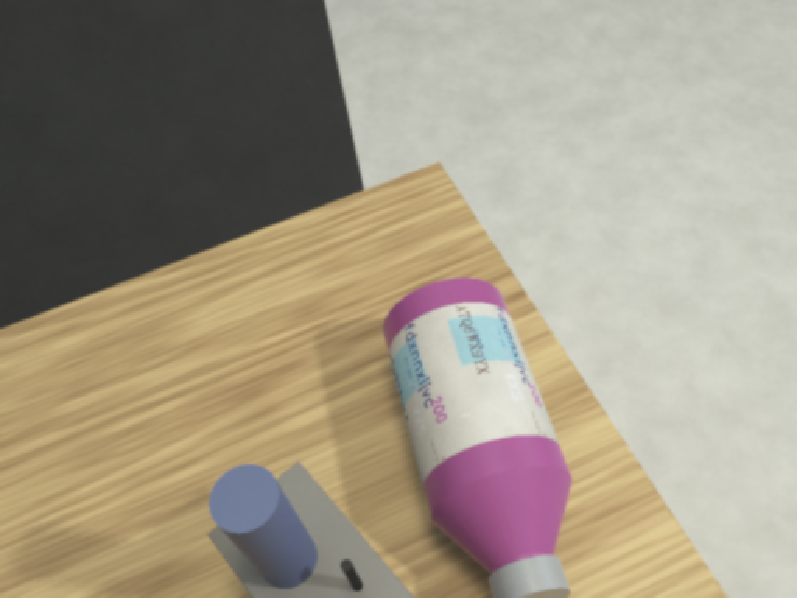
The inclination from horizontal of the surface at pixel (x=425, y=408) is 46°.
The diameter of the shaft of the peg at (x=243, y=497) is 2.3 cm.
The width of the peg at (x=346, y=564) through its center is 0.4 cm.
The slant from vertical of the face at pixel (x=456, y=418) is 70°.
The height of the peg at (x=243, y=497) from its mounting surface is 6.3 cm.
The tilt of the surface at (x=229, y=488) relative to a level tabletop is 0°.
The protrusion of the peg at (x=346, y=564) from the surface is 2.6 cm.
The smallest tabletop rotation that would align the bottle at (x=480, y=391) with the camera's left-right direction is 77°.
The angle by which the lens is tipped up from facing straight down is 36°.
